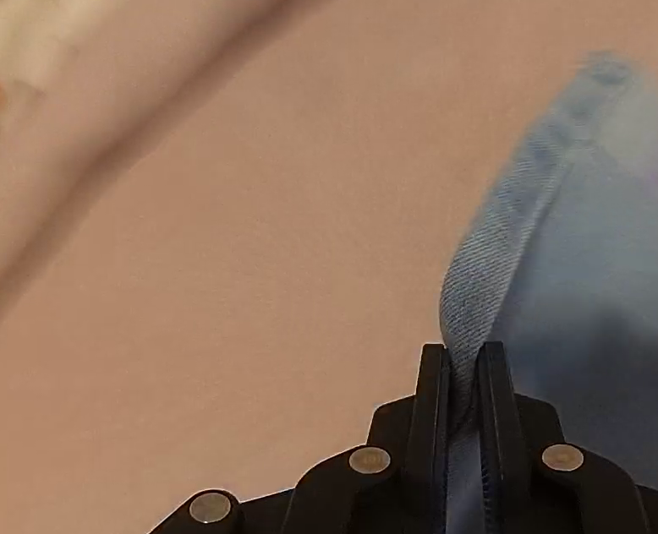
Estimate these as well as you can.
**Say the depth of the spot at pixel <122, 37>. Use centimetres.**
38.9 centimetres

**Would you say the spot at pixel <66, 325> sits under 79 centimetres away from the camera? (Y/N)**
Y

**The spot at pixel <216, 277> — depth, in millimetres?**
300 millimetres

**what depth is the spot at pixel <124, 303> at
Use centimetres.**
34.1 centimetres

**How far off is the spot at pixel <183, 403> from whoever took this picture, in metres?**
0.276 metres

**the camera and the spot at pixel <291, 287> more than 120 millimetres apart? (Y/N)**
Y

